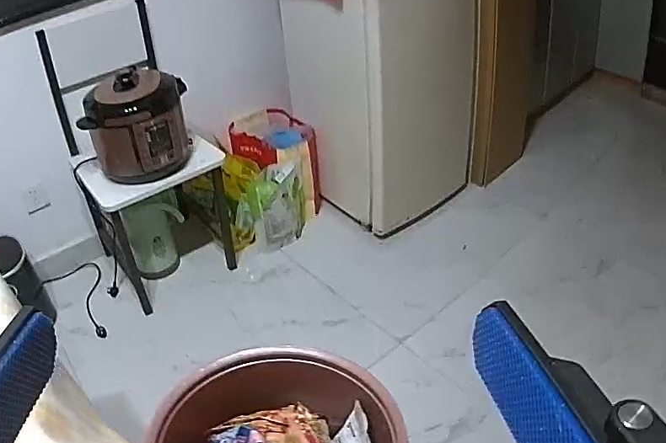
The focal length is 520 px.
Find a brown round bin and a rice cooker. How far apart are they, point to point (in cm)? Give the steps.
Brown round bin: pixel (251, 380), depth ≈ 54.8 cm
Rice cooker: pixel (134, 114), depth ≈ 129.8 cm
Offset across the image ≈ 47.9 cm
Depth offset = 129.8 − 54.8 = 75.0 cm
Distance = √(offset across the image² + depth offset²) = √(47.9² + 75.0²) = 89.0 cm
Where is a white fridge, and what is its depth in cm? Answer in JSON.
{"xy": [378, 68], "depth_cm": 140.5}
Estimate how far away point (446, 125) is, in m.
1.675
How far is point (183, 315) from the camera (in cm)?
153.9
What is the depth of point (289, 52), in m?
1.764
